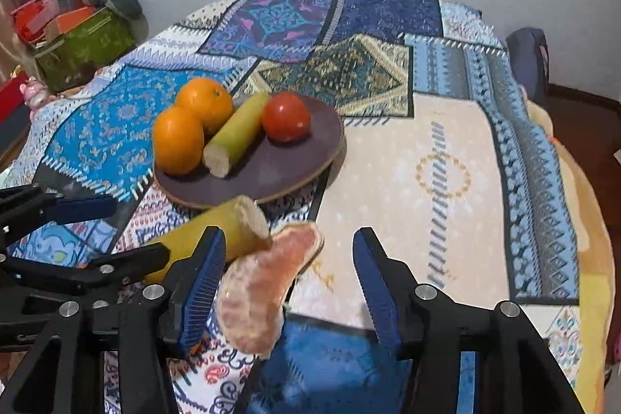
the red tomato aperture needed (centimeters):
4.5
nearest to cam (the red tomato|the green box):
red tomato
